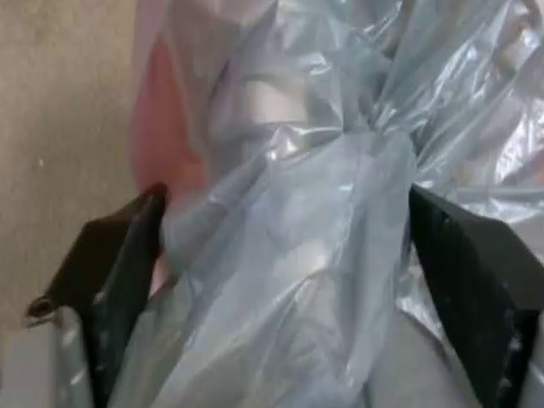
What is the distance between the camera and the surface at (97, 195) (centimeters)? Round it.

~34 centimeters

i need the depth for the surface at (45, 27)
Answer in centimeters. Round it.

~36 centimeters

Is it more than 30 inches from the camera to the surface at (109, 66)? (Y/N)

N

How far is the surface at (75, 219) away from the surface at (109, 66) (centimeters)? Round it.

~11 centimeters

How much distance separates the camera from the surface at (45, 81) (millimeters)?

~347 millimeters

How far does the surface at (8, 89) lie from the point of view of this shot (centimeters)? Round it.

~34 centimeters

